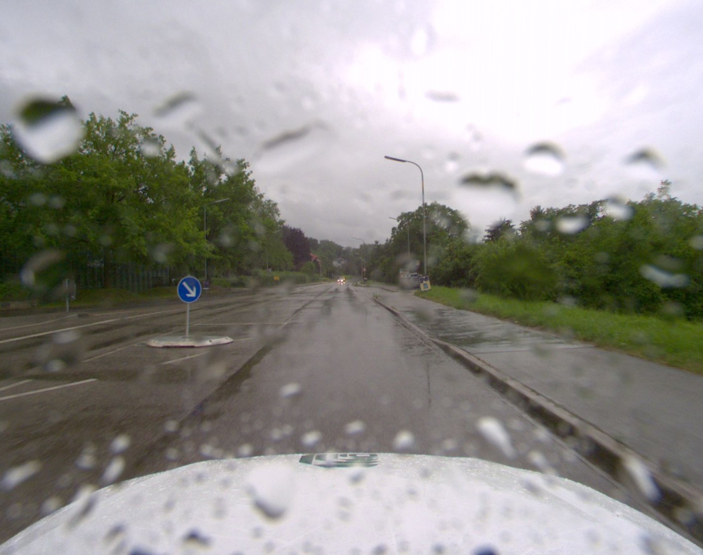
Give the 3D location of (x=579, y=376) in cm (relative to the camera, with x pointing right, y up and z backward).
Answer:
(287, -124, -619)

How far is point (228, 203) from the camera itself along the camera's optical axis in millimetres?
49534

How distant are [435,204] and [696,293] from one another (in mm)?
49675

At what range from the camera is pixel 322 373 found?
24.0 feet

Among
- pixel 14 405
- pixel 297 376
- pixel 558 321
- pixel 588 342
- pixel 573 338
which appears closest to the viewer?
pixel 14 405

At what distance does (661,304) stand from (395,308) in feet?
49.1

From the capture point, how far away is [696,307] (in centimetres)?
2554

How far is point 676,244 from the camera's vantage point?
2573 centimetres

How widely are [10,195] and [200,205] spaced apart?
22.7 metres

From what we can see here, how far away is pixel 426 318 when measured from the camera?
1512 cm

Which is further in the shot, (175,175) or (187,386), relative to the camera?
(175,175)

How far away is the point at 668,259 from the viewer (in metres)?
25.6

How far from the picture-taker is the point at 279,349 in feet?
31.9

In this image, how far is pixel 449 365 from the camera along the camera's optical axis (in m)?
7.90

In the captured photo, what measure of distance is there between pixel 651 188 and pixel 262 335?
2663 cm

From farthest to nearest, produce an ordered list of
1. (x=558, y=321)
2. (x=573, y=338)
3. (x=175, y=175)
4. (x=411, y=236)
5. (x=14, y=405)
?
(x=411, y=236) → (x=175, y=175) → (x=558, y=321) → (x=573, y=338) → (x=14, y=405)

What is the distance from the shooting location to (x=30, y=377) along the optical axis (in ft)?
23.2

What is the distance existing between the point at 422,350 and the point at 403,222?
66327mm

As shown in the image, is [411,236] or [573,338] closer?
[573,338]

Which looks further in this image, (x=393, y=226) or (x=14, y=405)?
(x=393, y=226)

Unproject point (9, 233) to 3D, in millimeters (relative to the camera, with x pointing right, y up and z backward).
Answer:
(-18358, 2317, -24758)

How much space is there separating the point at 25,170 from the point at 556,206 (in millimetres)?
60354

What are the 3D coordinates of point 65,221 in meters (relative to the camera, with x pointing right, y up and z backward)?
(-17.18, 3.30, -27.85)
